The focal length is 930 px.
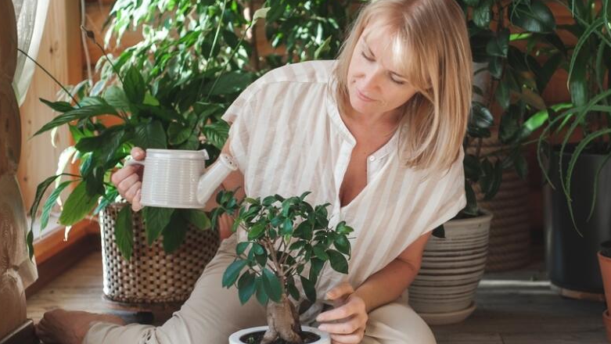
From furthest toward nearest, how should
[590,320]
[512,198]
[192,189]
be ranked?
[512,198], [590,320], [192,189]

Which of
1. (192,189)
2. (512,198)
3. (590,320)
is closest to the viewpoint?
(192,189)

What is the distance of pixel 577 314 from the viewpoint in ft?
8.14

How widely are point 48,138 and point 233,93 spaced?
3.28ft

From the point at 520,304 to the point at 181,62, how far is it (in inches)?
45.5

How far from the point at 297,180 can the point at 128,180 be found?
1.21 ft

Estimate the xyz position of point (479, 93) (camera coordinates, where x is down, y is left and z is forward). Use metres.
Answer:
(-0.20, -0.44, 2.36)

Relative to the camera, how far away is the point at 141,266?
7.97 feet

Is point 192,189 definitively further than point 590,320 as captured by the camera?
No

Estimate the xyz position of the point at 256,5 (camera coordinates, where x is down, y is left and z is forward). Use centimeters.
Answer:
(-55, 16, 305)

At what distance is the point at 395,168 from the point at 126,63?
1004mm

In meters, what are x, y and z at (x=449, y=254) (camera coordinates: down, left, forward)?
(0.22, -0.38, 2.41)

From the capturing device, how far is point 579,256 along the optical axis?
2552mm

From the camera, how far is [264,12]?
7.62ft

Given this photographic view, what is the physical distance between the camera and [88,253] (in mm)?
3262

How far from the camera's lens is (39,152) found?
3098 mm

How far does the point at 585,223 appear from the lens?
2519 mm

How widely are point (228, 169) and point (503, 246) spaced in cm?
158

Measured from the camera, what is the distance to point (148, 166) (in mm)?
1640

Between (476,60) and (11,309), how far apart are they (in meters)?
1.24

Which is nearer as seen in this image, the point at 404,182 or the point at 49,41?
the point at 404,182

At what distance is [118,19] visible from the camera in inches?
103

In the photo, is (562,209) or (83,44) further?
(83,44)
